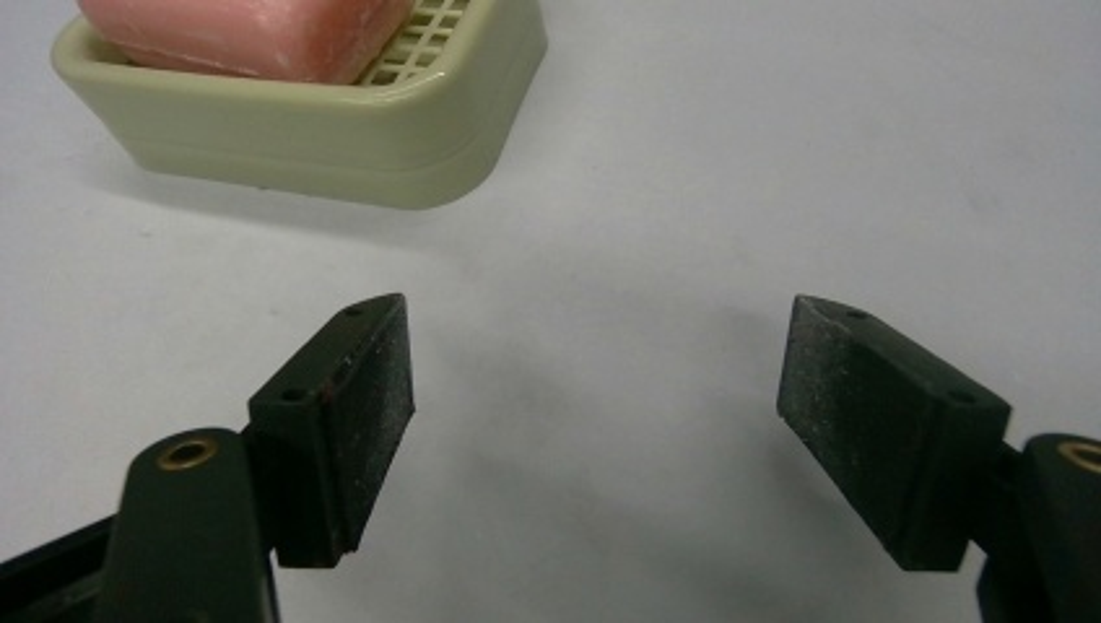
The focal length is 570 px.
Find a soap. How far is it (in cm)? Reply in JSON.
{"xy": [273, 40], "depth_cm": 13.0}
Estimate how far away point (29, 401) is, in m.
0.13
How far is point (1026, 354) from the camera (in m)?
0.11
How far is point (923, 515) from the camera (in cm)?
6.7
